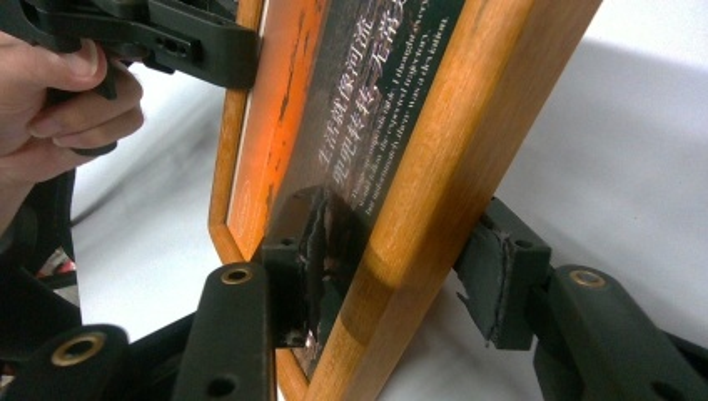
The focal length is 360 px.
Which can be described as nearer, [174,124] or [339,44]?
[339,44]

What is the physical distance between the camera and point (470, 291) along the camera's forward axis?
3.30 inches

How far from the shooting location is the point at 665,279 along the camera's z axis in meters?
0.108

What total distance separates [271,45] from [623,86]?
0.457ft

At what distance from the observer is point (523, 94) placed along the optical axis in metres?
0.063

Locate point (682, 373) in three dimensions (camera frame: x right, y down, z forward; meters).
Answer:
(0.044, 0.023, 0.048)

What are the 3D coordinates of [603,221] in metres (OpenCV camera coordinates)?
(0.085, 0.007, 0.123)

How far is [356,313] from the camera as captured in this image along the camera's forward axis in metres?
0.085

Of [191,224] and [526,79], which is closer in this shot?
[526,79]

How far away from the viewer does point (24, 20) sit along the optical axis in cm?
13.0

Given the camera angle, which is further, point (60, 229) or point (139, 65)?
point (139, 65)

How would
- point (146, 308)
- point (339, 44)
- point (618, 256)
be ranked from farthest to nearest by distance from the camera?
point (146, 308)
point (618, 256)
point (339, 44)

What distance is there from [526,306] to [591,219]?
0.072 m

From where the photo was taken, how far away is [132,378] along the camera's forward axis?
0.058 meters

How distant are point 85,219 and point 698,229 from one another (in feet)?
1.240

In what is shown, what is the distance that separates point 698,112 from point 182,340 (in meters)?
0.171

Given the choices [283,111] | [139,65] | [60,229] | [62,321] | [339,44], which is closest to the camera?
[339,44]

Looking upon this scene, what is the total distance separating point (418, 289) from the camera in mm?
82

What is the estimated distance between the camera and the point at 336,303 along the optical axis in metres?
0.095

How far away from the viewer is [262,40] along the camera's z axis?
148 mm

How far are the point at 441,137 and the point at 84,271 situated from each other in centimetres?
29.5

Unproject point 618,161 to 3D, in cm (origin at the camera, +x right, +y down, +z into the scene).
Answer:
(9.5, -1.4, 12.9)

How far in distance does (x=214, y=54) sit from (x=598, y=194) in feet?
0.487
